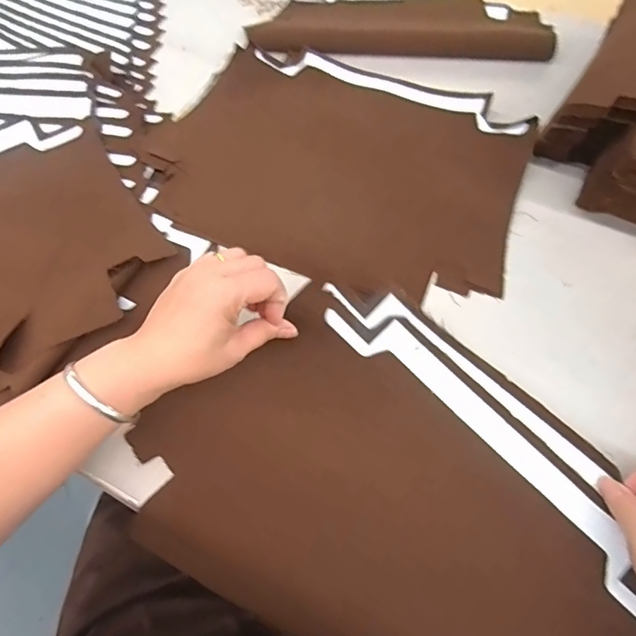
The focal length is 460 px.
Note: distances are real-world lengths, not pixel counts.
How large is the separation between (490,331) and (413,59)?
370mm

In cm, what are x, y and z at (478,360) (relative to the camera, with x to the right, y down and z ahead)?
(13.2, 3.5, 38.7)

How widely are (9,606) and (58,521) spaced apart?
0.611 ft

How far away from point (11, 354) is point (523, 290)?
17.56 inches

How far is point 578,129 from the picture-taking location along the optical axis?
430mm

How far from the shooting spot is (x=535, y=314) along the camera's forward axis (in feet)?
1.380

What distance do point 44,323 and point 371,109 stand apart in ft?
1.337

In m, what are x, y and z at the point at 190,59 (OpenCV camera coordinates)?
(-0.160, -0.321, 0.586)

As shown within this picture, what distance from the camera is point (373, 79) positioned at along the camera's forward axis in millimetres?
558

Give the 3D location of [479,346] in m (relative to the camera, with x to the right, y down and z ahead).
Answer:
(0.139, 0.025, 0.405)

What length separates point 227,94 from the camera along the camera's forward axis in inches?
21.86

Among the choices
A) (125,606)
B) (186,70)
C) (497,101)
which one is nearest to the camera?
(125,606)

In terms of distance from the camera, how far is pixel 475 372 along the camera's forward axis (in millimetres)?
385

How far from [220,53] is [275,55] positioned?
6.9cm

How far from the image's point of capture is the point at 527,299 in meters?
0.427

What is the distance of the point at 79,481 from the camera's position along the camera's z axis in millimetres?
1110

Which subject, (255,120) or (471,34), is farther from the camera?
(471,34)

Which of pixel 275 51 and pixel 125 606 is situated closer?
pixel 125 606

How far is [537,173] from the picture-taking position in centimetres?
48.6

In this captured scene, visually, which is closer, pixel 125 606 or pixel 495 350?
pixel 495 350

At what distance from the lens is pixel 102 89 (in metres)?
0.516

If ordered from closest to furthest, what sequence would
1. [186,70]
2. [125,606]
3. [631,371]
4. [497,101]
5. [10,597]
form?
1. [631,371]
2. [125,606]
3. [497,101]
4. [186,70]
5. [10,597]

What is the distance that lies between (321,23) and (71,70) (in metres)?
0.309
